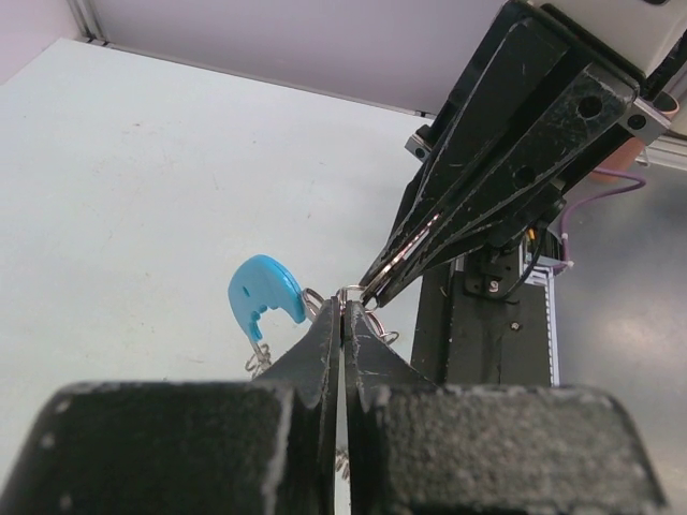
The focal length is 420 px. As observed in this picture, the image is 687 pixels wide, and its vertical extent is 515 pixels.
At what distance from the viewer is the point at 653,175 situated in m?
0.697

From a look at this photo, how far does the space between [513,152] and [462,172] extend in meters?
0.021

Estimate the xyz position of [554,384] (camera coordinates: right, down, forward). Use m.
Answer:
(0.232, 0.139, 0.466)

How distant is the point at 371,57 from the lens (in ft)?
2.429

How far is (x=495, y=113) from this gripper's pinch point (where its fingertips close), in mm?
99

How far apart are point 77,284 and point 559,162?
0.513m

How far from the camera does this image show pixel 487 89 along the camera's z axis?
16.5 centimetres

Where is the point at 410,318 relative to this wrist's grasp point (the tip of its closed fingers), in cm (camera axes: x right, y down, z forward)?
(7.8, 5.1, 35.3)

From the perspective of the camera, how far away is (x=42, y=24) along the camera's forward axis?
2.349 feet

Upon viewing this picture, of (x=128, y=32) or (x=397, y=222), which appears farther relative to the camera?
(x=128, y=32)

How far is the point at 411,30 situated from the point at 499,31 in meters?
0.602

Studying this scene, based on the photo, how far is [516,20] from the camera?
15.9 centimetres

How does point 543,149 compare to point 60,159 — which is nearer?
point 543,149

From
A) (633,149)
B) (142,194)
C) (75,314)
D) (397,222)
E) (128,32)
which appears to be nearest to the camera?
(397,222)

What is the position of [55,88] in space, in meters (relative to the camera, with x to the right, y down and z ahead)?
(-0.476, -0.281, 0.677)

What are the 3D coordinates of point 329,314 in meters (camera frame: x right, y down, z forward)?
(-0.006, 0.016, 0.127)

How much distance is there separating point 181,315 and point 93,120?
38.7 centimetres

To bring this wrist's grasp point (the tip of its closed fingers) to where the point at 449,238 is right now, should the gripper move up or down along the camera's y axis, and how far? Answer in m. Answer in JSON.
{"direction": "up", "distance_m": 0.027}

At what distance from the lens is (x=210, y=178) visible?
23.51 inches

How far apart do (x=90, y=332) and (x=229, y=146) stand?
12.96 inches

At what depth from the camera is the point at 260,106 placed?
70.2cm

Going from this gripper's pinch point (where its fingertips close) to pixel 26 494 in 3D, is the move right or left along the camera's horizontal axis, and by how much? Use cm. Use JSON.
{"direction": "left", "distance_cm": 2.1}

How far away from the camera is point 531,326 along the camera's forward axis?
1.655 feet

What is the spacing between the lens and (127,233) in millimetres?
531

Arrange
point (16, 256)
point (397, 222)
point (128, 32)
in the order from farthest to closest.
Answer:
1. point (128, 32)
2. point (16, 256)
3. point (397, 222)

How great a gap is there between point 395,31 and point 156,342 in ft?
1.986

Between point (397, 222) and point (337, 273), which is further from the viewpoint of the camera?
point (337, 273)
